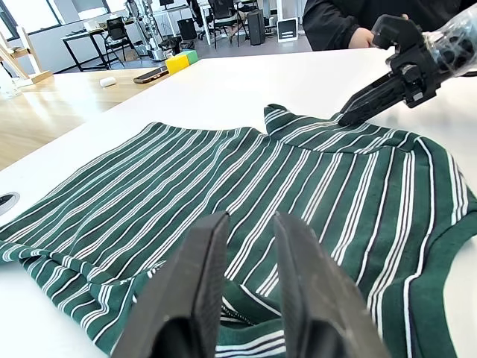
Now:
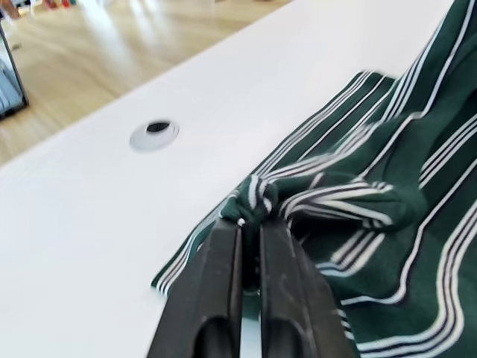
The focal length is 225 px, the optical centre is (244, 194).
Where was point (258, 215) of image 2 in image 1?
moved
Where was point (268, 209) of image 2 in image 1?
moved
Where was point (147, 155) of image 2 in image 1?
out of view
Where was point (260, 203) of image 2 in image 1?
moved
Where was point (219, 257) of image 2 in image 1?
on the gripper
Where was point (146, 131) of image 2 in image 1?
out of view
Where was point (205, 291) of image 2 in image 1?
on the gripper
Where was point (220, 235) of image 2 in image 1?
on the gripper
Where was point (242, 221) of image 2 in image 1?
moved
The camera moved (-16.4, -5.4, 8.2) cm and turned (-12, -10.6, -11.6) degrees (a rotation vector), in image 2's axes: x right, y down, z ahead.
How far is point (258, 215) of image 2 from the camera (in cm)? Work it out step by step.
In image 1: it moved, so can't triangulate
Estimated depth ≈ 8.0 cm
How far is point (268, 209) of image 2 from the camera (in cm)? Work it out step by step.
In image 1: it moved, so can't triangulate
Estimated depth ≈ 8.1 cm
